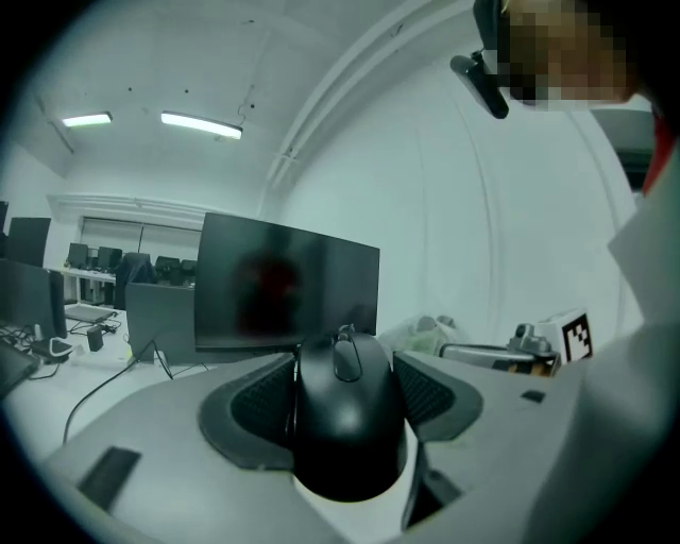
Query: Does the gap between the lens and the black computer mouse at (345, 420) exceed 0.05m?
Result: yes
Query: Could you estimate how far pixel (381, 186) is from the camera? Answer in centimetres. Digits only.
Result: 98.3
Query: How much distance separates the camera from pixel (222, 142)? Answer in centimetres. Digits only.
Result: 204.6
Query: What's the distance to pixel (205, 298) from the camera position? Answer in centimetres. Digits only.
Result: 33.2
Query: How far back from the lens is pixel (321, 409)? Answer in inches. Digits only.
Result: 2.9
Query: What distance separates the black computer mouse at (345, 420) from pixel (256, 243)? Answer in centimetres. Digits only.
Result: 44.8
